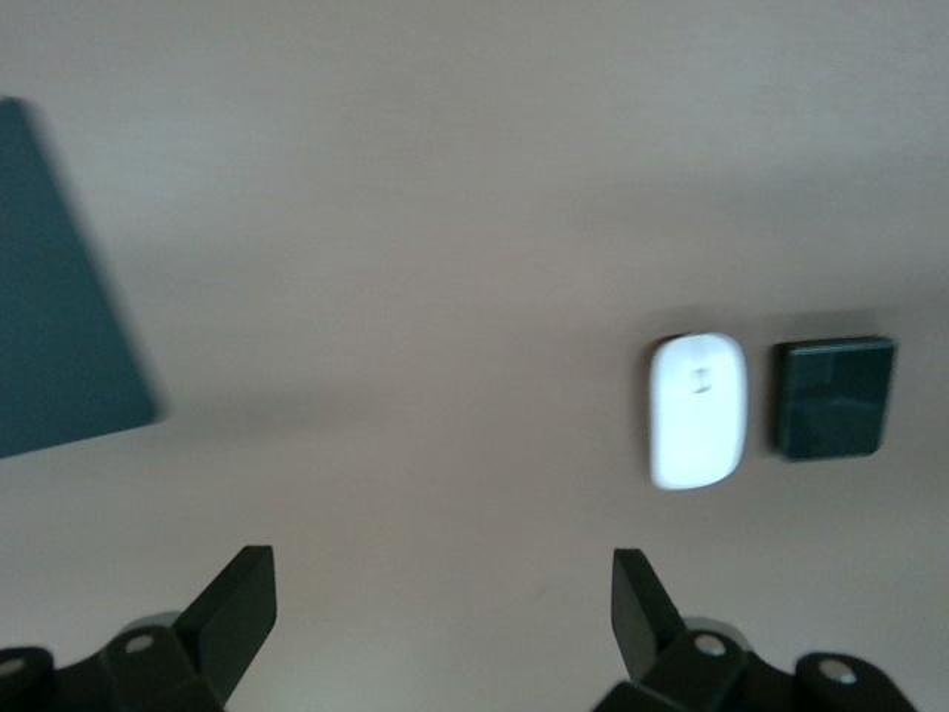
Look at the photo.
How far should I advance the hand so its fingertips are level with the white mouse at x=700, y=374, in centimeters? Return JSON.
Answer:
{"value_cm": 20.5}
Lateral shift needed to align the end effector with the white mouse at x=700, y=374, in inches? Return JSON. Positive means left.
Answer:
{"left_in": -5.9}
